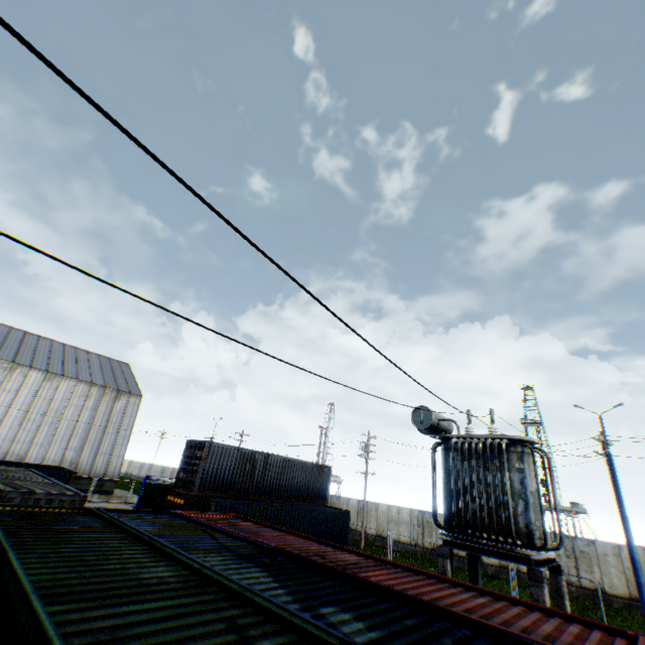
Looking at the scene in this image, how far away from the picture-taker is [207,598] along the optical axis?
180 inches

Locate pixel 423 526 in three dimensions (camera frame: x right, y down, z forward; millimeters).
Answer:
(9113, 18361, 29016)

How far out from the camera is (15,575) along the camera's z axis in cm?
422

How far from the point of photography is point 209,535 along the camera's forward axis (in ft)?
28.7

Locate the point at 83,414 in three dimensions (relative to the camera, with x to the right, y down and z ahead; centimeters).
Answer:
(-2628, 1012, 3541)

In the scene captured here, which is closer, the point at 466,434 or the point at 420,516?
the point at 466,434

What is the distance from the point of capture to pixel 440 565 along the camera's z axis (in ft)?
28.3

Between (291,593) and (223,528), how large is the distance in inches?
194

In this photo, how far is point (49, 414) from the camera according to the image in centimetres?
3325

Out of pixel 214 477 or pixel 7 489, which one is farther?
pixel 214 477

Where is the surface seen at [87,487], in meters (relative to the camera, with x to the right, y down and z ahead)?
(-24.31, 17.02, 33.31)

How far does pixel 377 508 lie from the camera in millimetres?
32500

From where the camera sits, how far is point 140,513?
418 inches

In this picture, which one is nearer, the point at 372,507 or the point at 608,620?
the point at 608,620

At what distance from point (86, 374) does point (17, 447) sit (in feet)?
32.8

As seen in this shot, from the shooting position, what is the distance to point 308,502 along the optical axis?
82.5ft

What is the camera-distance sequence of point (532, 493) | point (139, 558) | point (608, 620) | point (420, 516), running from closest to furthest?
point (139, 558) → point (532, 493) → point (608, 620) → point (420, 516)

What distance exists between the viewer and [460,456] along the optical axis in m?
9.64

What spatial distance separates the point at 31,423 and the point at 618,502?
1810 inches

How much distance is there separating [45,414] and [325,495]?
29.6 meters

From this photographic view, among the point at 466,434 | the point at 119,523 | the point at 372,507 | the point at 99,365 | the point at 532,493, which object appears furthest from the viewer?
the point at 99,365

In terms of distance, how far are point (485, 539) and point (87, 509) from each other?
37.6ft

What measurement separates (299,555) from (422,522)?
2689 cm
